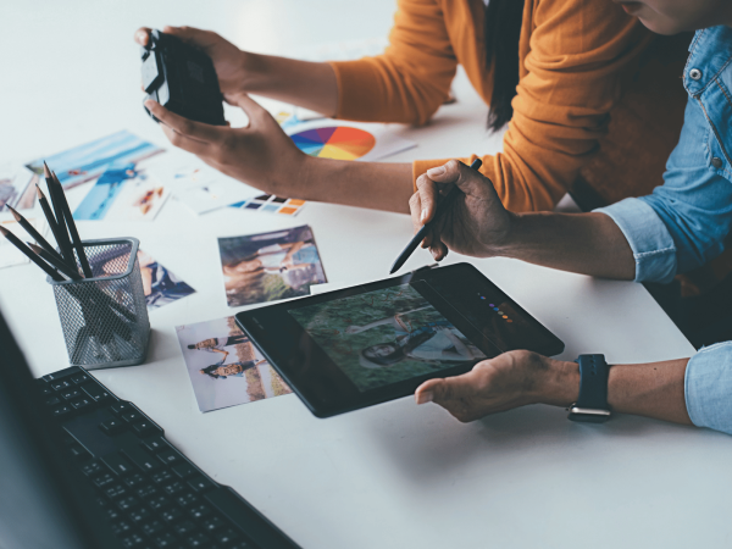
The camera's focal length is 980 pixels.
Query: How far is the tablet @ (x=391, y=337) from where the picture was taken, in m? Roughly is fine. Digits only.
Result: 0.77
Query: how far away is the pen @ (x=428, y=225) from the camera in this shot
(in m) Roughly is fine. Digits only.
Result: 0.84
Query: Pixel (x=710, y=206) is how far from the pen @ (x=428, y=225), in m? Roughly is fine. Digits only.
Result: 0.29
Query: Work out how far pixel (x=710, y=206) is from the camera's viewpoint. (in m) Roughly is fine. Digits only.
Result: 0.93
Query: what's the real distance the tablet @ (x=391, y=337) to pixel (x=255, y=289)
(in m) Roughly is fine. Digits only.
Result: 0.17
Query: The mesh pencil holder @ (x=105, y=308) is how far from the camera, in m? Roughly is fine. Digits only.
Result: 0.78
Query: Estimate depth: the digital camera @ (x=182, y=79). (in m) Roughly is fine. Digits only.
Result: 0.98
